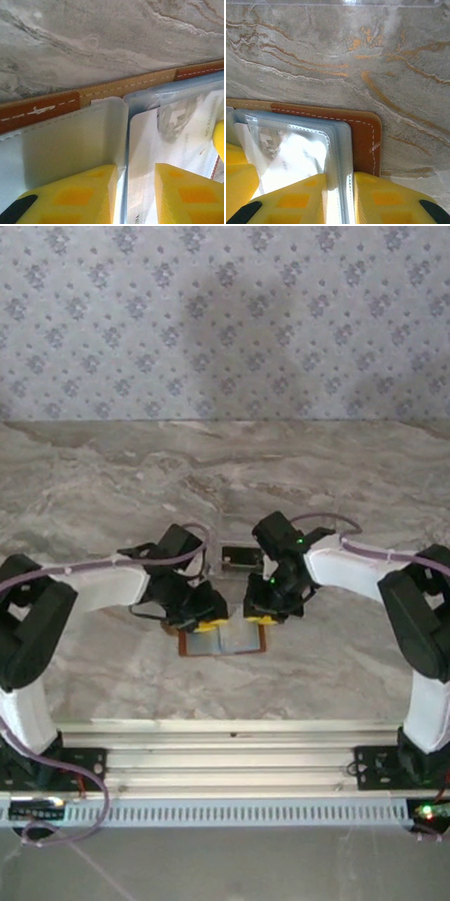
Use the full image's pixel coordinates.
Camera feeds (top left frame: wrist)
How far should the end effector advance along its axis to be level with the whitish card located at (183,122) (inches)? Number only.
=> 0.6
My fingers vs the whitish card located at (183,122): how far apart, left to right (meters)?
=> right: 0.022
